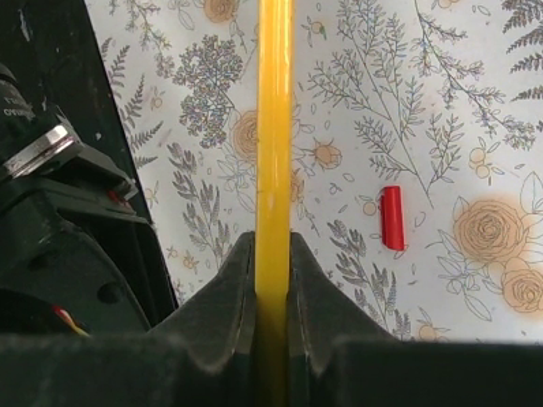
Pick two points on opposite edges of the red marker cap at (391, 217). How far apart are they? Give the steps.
Actual span ≈ 4.1 cm
Endpoints: (390, 186), (394, 249)
Span in pixels = sqrt((394 - 390)^2 + (249 - 186)^2) = 63 px
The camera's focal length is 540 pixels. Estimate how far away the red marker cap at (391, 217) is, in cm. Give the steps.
Depth = focal length * actual span / span in pixels = 540 * 4.1 / 63 = 35.1 cm
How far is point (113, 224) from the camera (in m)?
0.188
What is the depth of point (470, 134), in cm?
33.9
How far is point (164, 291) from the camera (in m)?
0.215
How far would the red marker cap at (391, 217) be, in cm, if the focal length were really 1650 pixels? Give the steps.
Depth = focal length * actual span / span in pixels = 1650 * 4.1 / 63 = 107.4 cm
